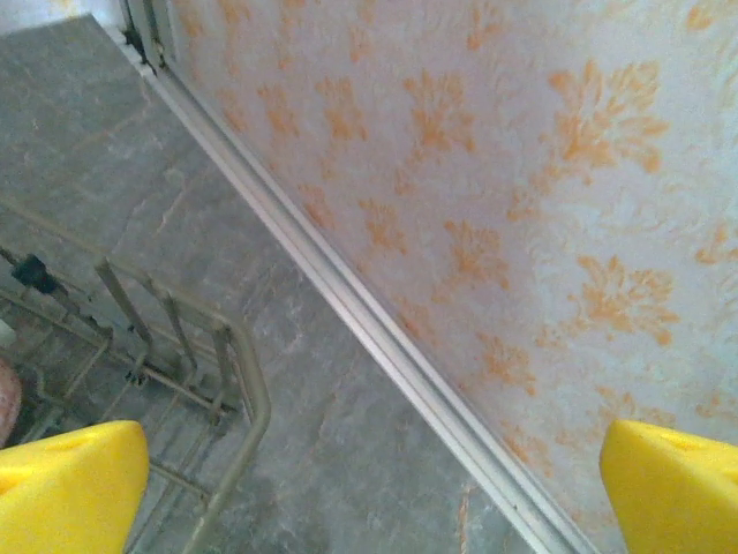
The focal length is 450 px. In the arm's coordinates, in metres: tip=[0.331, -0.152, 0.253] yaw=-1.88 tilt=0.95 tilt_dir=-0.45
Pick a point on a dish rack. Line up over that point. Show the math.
Dish rack: pixel (113, 345)
Where the gripper would land: (302, 487)
Offset right in the picture: about -0.137 m
Offset up in the picture: about 0.087 m
Picture right, in the arm's axes = (cos(yaw), sin(yaw)) = (cos(-1.88), sin(-1.88)) = (-0.304, -0.953)
Picture up, in the arm's axes = (-sin(yaw), cos(yaw)) = (0.953, -0.304)
Move = offset right * picture right + offset up * picture up = -0.137 * (-0.304, -0.953) + 0.087 * (0.953, -0.304) = (0.125, 0.104) m
Goal = tip + move = (0.331, -0.152) + (0.125, 0.104) = (0.456, -0.048) m
Distance to move = sqrt(0.125^2 + 0.104^2) = 0.163 m
Lined up to begin with (within 0.02 m)? 0.163 >= 0.02, so no
